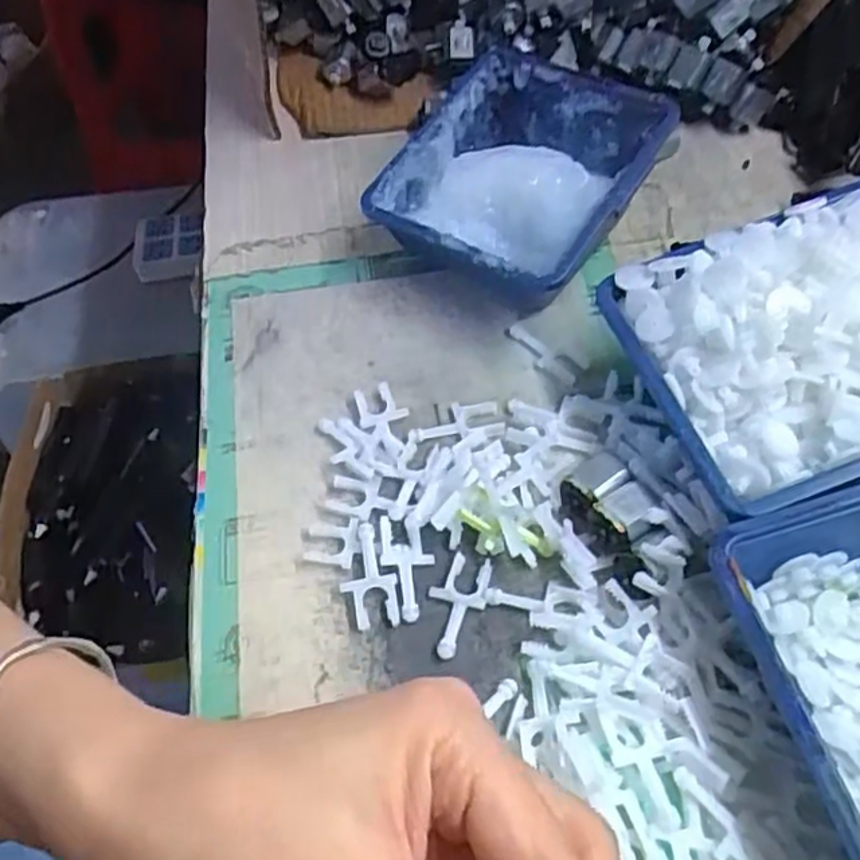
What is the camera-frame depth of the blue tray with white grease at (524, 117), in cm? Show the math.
Opposite edges: (362, 211), (678, 109)
Actual span across the line of sight: about 16.6 cm
Span in the image = sqrt((678 - 362)^2 + (211 - 109)^2) = 332 px
Focal length: about 810 px
Depth = focal length * actual span / span in the image = 810 * 16.6 / 332 = 40.5 cm
